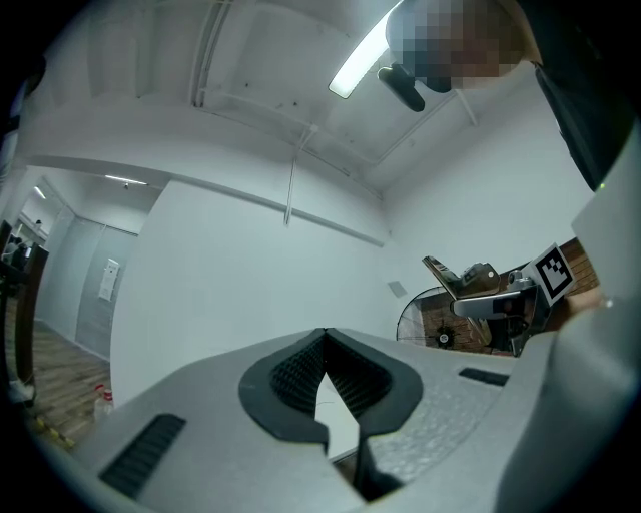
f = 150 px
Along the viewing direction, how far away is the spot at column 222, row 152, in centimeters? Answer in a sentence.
Measured from the camera, the spot at column 222, row 152 is 113.1 centimeters away.
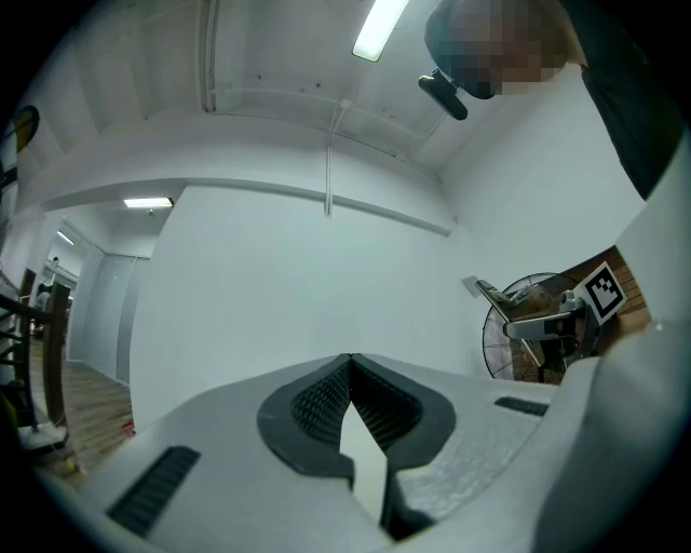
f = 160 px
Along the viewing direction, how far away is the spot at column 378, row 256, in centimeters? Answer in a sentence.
Measured from the camera, the spot at column 378, row 256 is 109.0 centimeters away.
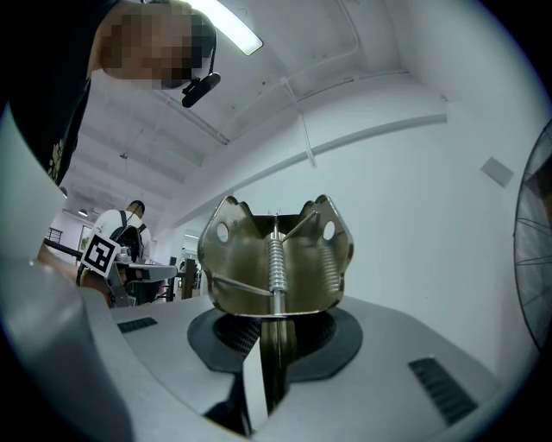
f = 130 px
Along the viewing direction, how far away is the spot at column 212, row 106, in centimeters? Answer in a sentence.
Measured from the camera, the spot at column 212, row 106 is 164.2 centimeters away.
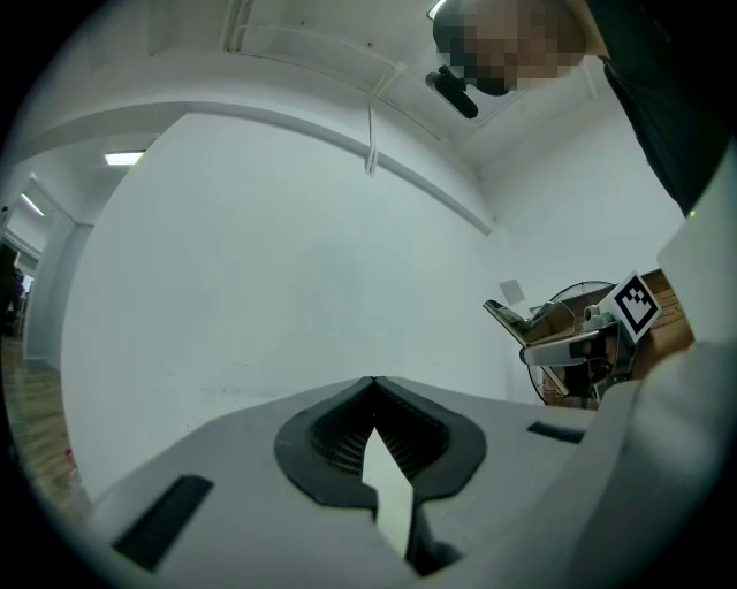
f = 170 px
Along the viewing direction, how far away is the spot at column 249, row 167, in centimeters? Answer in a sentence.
Measured from the camera, the spot at column 249, row 167 is 49.1 centimeters away.
